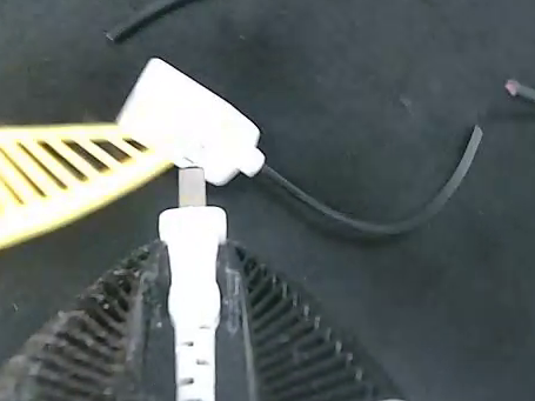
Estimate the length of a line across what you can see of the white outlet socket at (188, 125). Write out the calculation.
Actual size ~ 5.9 cm
Opposite edges: (132, 89), (259, 170)
Size in the image = sqrt((259 - 132)**2 + (170 - 89)**2) = 151 px
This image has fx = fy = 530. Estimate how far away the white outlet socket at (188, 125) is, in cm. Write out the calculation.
Distance = focal length * actual size / size in the image = 530 * 5.9 / 151 = 20.7 cm
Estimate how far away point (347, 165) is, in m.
0.23
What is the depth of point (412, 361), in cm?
25.6
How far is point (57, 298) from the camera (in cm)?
23.4
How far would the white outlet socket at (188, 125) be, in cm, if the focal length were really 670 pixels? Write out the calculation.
Distance = focal length * actual size / size in the image = 670 * 5.9 / 151 = 26.2 cm
